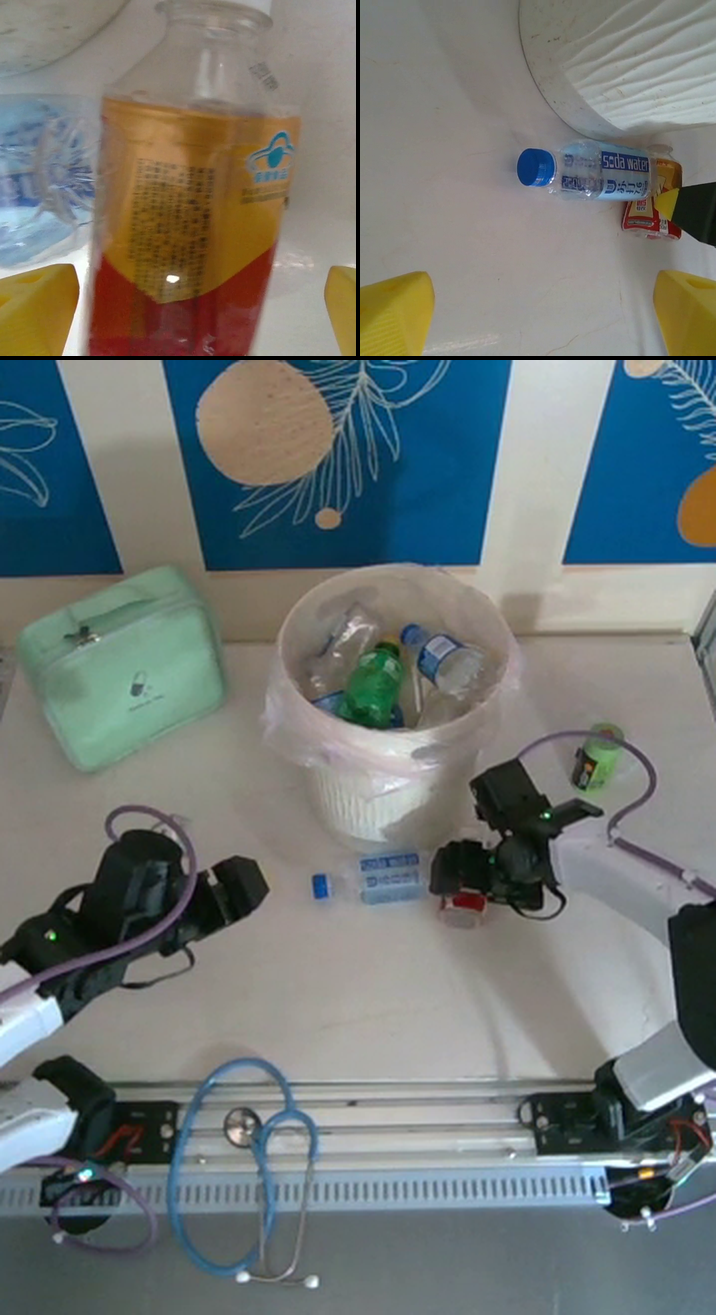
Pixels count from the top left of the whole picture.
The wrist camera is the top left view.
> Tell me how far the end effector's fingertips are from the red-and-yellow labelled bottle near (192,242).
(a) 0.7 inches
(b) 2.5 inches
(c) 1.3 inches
c
